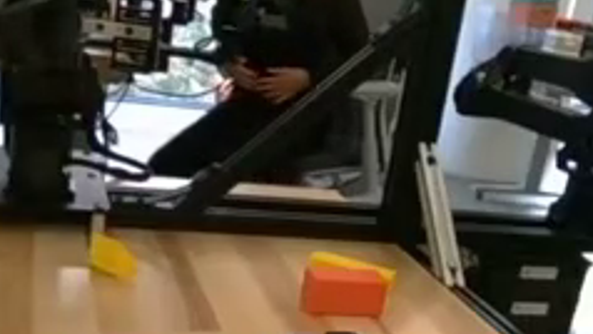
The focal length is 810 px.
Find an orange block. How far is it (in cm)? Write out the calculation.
Position in the image: (345, 292)
Edges: (302, 287), (384, 296)
Span in the image = √((384 − 302)² + (296 − 287)²) = 82 px
Actual span ≈ 6.7 cm
Depth = focal length × actual span ÷ span in the image = 810 × 6.7 ÷ 82 = 66.2 cm
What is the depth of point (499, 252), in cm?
87.3
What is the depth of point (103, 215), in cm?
74.3
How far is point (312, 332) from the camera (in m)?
0.61
